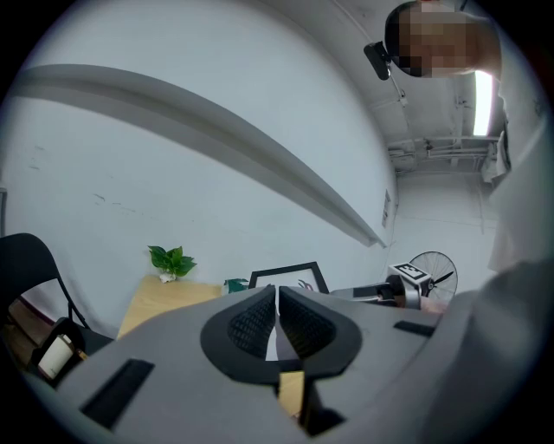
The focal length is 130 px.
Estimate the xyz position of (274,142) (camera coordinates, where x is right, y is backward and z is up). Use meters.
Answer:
(-0.010, -0.549, 0.373)

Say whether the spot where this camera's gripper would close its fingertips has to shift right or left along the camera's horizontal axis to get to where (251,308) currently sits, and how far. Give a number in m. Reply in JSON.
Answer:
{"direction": "left", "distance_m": 0.024}

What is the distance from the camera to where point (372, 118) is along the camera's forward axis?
51.81 inches

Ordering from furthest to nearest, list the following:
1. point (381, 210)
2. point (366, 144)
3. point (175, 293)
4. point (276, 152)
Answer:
point (381, 210)
point (366, 144)
point (276, 152)
point (175, 293)

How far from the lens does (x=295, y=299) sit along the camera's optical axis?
0.084 metres

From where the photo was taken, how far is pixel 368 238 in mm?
1660

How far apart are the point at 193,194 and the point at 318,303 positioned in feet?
2.089

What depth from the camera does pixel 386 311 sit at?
5.3 cm

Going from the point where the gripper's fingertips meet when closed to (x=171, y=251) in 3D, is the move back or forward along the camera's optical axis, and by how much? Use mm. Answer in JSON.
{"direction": "forward", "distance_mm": 358}

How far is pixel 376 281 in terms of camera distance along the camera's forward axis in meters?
1.943

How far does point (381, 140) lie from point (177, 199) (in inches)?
102.57

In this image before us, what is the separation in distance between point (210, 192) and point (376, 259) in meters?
2.678

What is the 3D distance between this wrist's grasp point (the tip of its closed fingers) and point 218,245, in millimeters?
593

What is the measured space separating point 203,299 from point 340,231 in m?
1.203

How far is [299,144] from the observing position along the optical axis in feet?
2.032

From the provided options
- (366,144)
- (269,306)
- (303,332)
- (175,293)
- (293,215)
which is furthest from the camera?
(366,144)

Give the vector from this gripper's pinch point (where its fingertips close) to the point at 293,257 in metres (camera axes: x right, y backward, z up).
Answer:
(0.104, -0.779, -0.185)

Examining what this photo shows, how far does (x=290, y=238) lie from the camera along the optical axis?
856mm

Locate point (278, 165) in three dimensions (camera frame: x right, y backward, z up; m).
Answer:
(0.008, -0.735, 0.342)

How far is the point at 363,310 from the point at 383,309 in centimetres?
1.3

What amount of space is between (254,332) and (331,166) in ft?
2.987

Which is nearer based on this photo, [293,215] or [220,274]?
[220,274]

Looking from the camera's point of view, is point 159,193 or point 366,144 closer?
point 159,193

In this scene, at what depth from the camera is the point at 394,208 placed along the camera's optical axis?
205.8 cm

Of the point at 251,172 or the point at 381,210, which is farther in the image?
the point at 381,210

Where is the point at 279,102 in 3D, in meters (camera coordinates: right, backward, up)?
(0.012, -0.528, 0.615)

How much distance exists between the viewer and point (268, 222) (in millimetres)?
756
